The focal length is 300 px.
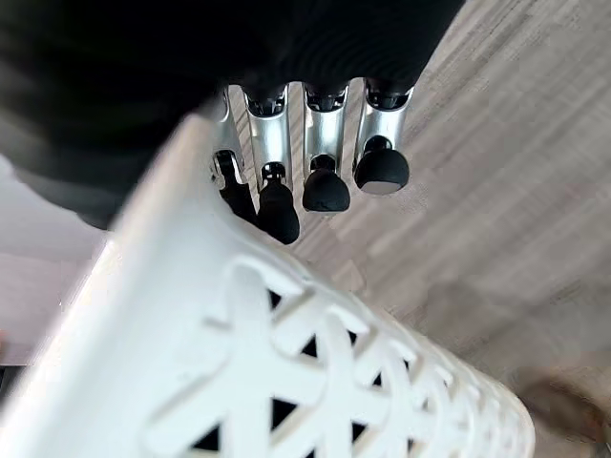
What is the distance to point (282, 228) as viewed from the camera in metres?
0.12

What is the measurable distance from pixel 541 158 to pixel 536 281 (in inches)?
9.77

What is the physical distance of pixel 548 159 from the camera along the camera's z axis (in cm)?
60.2

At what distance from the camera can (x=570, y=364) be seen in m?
0.53

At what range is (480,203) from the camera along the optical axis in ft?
2.23

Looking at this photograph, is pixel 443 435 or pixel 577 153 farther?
pixel 577 153

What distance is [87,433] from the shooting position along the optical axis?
0.130 feet

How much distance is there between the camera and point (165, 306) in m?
0.05

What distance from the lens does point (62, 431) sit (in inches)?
1.54

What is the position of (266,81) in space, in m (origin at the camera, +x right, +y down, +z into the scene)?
(-0.006, -0.038, 0.071)

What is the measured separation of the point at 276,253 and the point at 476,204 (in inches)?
29.67

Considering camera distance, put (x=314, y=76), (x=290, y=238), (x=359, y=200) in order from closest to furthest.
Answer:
(x=314, y=76)
(x=290, y=238)
(x=359, y=200)

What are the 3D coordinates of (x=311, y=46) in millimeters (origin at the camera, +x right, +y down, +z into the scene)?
(4, -42, 64)

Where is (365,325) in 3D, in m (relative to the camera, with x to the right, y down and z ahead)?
(0.019, 0.021, 0.077)

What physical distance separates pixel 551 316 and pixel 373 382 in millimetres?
677

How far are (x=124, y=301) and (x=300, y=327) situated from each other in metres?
0.03

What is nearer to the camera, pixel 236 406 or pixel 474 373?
pixel 236 406

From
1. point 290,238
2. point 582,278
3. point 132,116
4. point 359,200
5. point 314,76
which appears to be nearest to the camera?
point 132,116

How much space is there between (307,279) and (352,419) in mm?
32

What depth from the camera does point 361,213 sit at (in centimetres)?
92.5

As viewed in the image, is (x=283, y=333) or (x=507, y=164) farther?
(x=507, y=164)

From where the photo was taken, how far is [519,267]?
0.60 m

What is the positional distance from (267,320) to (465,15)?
3.520 feet
